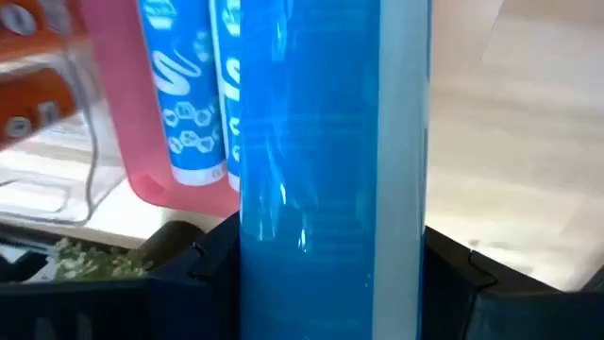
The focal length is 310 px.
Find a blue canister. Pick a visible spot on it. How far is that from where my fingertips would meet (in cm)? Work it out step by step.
Where the fingertips would meet: pixel (332, 226), depth ≈ 11.0 cm
Blue canister: pixel (334, 52), depth ≈ 6.1 cm
Ahead = object depth - fingertip depth = 6.1 - 11.0 = -4.9 cm
Right of the fingertips ≈ -0.4 cm
Down from the fingertips ≈ -4.3 cm
Straight-line distance = √(ahead² + right² + down²) = √((-4.9)² + (-0.4)² + (-4.3)²) = 6.5 cm
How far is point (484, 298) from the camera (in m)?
0.06
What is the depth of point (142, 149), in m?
0.25
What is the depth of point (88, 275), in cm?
21.5
